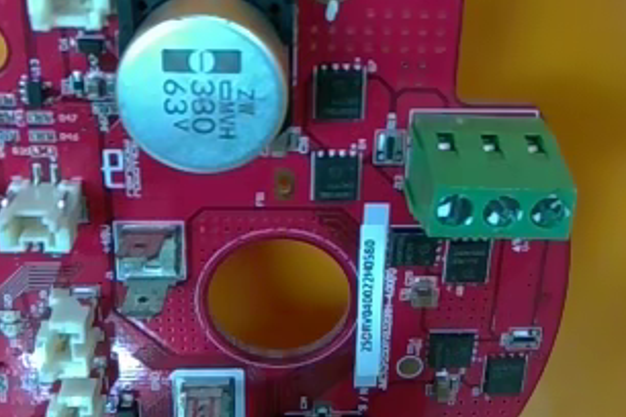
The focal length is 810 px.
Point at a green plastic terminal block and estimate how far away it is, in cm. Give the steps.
Pixel: (489, 176)
Endpoints: (406, 172), (571, 177)
Size in pixels = sqrt((571 - 406)^2 + (177 - 172)^2) = 165 px
Physical size: about 1.9 cm
Depth = focal length * physical size / size in pixels = 810 * 1.9 / 165 = 9.3 cm
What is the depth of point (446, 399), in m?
0.11
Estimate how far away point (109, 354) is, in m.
0.10
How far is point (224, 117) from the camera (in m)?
0.08
